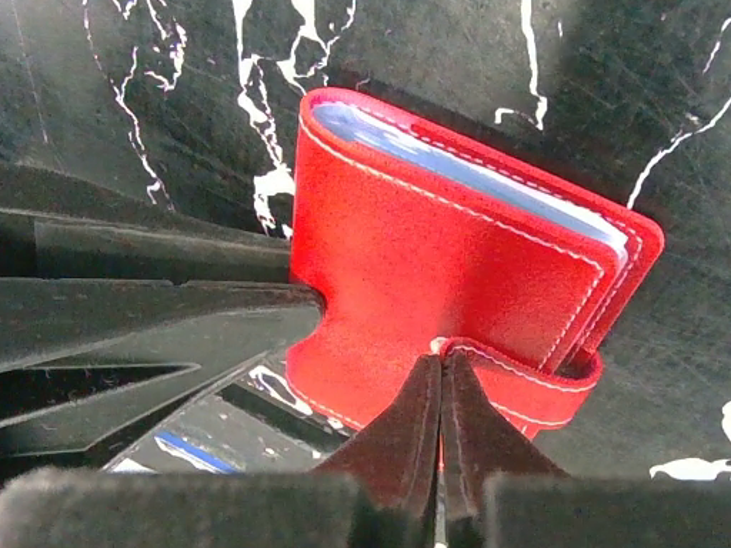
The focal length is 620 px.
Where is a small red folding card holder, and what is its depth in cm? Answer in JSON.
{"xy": [463, 256], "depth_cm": 13.1}
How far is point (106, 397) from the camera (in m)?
0.14
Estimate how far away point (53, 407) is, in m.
0.14
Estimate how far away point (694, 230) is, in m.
0.13
